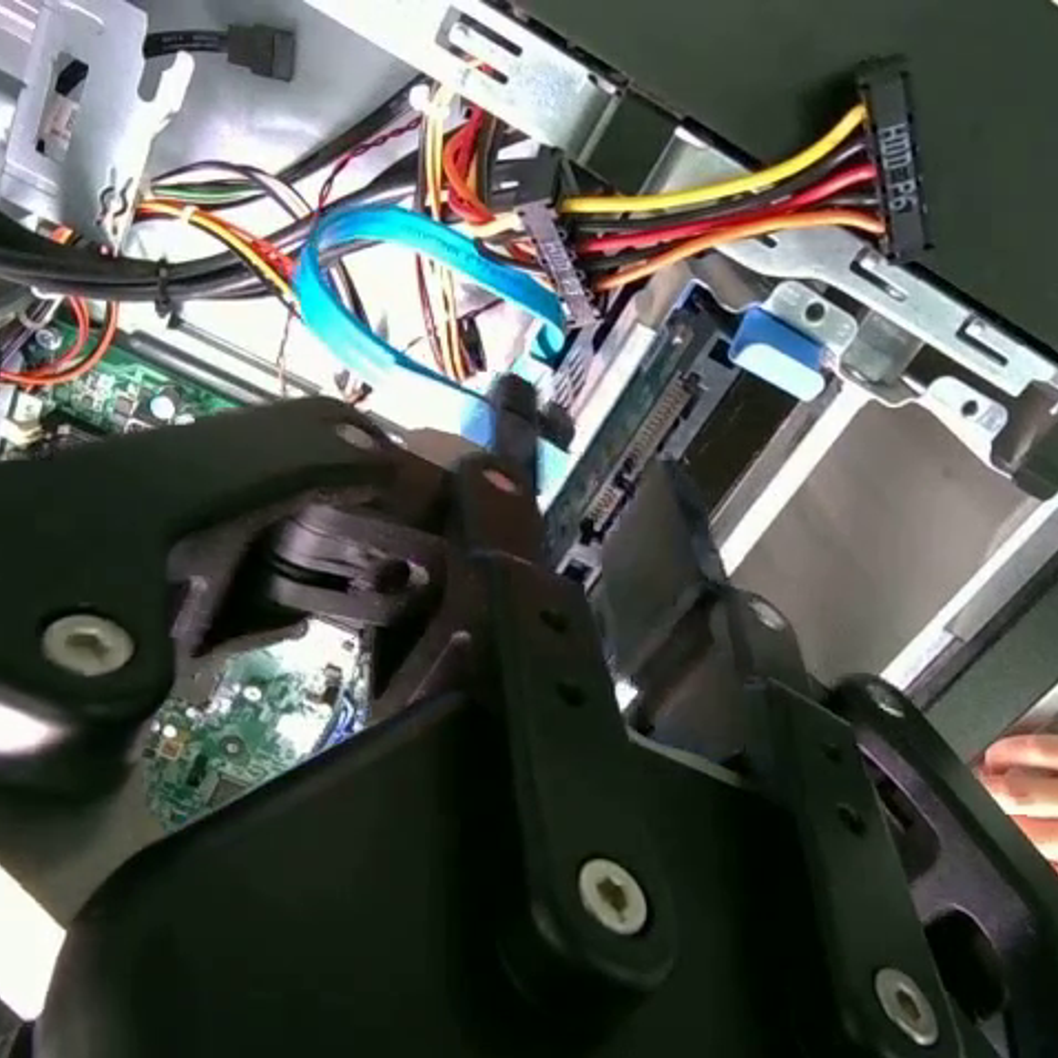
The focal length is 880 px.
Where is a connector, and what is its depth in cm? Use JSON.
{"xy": [882, 83], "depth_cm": 10.7}
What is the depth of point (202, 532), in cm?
8.2
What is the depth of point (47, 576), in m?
0.067
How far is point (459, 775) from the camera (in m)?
0.078
